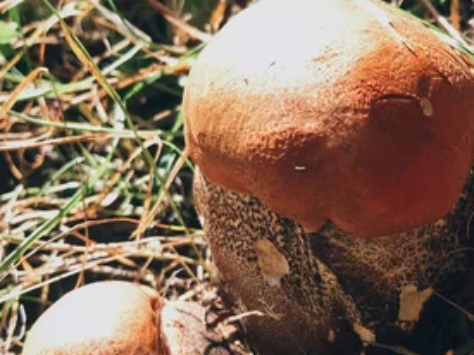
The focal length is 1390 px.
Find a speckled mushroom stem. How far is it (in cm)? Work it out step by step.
Position in the image: (330, 280)
Edges: (219, 273), (457, 286)
Apparent size = √((457 - 219)² + (286 - 273)²) = 238 px
Real size ≈ 6.2 cm
Depth = focal length · real size / apparent size = 1390 · 6.2 / 238 = 36.2 cm
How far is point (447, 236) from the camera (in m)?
0.362
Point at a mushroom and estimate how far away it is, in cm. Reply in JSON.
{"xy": [333, 173], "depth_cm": 32.5}
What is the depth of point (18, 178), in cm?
44.4
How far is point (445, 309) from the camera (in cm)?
38.0
